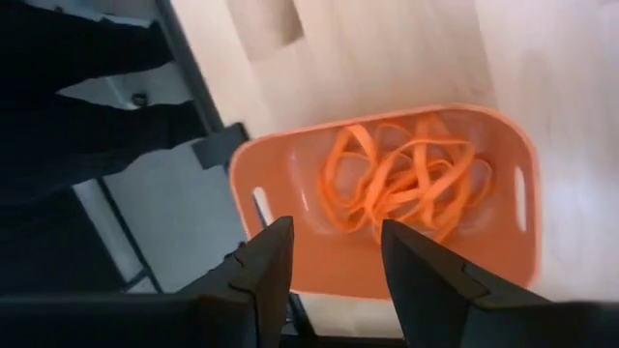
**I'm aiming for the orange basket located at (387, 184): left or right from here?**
Looks like right.

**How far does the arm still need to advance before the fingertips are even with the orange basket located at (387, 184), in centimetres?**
That'd be 9 cm.

